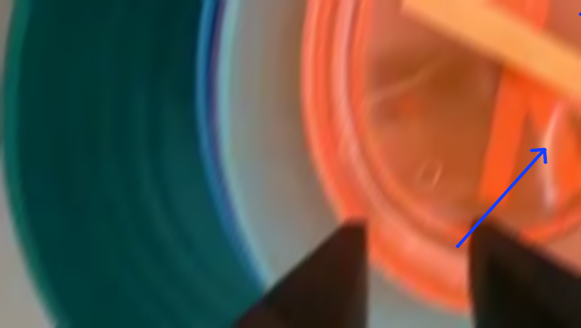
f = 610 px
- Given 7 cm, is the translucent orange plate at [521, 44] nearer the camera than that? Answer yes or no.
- no
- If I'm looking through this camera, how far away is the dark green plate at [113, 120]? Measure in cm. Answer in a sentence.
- Along the camera's viewing axis, the dark green plate at [113, 120] is 16.4 cm out.
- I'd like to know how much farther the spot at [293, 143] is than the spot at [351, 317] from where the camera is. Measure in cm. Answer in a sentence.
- The additional distance from the camera to the spot at [293, 143], beyond the spot at [351, 317], is 7.9 cm.
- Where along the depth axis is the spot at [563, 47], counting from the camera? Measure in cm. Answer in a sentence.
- The range from the camera to the spot at [563, 47] is 17.7 cm.
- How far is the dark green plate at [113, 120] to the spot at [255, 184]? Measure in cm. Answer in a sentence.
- The segment joining the dark green plate at [113, 120] and the spot at [255, 184] has a length of 4.3 cm.
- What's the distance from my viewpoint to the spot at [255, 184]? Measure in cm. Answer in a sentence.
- In this image, the depth of the spot at [255, 184] is roughly 15.1 cm.
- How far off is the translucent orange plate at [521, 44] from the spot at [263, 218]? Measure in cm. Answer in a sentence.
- The straight-line distance between the spot at [263, 218] and the translucent orange plate at [521, 44] is 9.3 cm.
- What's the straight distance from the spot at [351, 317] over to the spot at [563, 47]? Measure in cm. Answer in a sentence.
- Going straight from the spot at [351, 317] to the spot at [563, 47] covers 13.8 cm.
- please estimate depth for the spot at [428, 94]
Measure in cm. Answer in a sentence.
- From the lens, the spot at [428, 94] is about 17.1 cm away.
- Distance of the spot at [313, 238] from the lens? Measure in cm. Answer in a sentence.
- The distance between the lens and the spot at [313, 238] is 16.2 cm.
